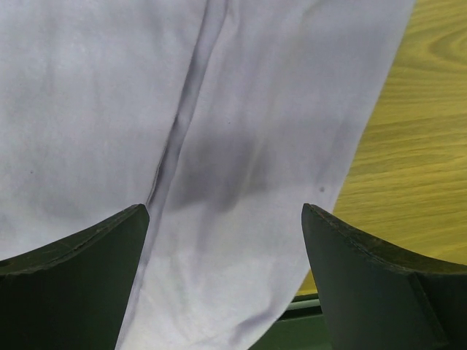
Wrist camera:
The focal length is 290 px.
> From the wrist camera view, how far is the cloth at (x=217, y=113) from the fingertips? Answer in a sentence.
The fingertips are 63 millimeters from the cloth at (x=217, y=113).
